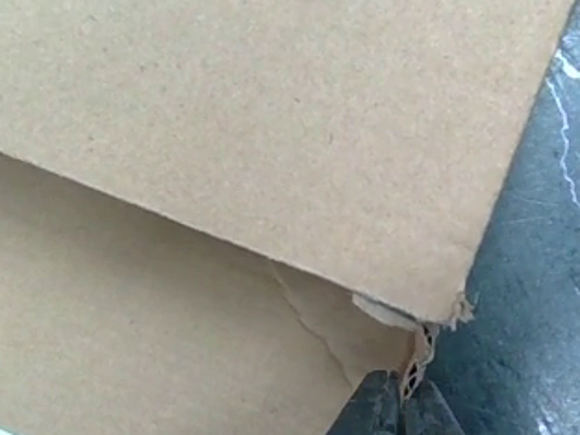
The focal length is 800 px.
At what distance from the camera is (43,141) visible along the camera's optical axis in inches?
5.24

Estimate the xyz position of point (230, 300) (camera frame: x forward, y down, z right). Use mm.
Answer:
(187, 19, -13)

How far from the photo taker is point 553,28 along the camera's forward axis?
4.63 inches

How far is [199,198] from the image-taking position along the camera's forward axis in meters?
0.13

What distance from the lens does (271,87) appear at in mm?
126

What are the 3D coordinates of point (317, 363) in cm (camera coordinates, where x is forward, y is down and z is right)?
(18.2, 3.3, 0.7)

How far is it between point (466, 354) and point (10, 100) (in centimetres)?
10.7

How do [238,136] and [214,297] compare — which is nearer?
[238,136]

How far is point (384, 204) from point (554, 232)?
0.07 meters

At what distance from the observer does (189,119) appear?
0.422 feet

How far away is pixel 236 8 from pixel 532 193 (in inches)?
3.30

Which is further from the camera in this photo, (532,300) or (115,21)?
(532,300)

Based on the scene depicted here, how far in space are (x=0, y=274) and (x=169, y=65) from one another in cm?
9.1

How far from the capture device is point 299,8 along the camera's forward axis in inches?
4.95

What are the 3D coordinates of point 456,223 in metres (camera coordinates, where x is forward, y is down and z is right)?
(0.120, 0.001, 0.025)

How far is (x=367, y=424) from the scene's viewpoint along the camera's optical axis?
0.11 meters

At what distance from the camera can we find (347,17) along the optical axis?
0.407 feet

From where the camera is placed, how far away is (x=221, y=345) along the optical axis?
18.7 cm

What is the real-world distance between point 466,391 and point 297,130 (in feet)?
0.28

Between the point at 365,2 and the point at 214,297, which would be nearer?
the point at 365,2
